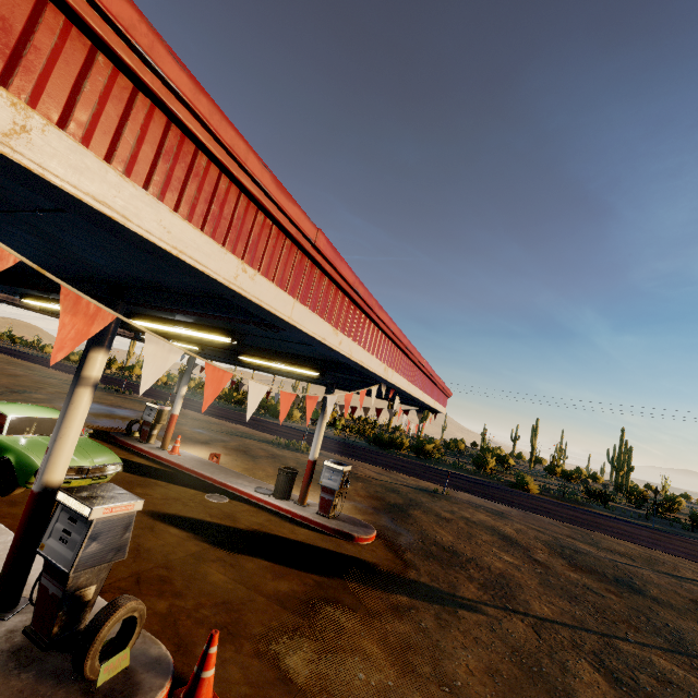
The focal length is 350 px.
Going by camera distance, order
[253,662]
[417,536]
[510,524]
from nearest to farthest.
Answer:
[253,662], [417,536], [510,524]

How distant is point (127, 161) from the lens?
1.56 metres

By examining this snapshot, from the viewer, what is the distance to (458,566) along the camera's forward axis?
368 inches

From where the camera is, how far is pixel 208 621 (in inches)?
199

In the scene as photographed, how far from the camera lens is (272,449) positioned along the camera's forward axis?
18953 mm

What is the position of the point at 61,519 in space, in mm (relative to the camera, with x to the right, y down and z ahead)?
(-3313, 1968, 4023)

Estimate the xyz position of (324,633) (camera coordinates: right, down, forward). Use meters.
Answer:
(-0.39, 4.48, 5.51)

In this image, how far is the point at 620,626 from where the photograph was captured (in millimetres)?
7957

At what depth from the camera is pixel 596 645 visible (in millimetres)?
6930

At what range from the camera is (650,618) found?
340 inches

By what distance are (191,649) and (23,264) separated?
574 cm

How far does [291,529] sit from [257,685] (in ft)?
16.7

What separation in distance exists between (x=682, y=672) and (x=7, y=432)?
579 inches

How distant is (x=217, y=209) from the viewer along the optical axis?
2.05 meters

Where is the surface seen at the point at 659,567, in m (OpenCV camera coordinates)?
(11.44, 8.06, 12.87)

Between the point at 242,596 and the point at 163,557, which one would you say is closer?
the point at 242,596

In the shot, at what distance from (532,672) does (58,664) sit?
6.68 metres

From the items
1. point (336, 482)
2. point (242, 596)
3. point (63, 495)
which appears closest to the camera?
point (63, 495)

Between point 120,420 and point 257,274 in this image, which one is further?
point 120,420

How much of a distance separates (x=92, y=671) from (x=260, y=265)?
424 cm

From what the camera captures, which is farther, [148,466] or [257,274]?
[148,466]

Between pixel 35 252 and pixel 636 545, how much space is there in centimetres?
2242

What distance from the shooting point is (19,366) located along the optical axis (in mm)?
31516
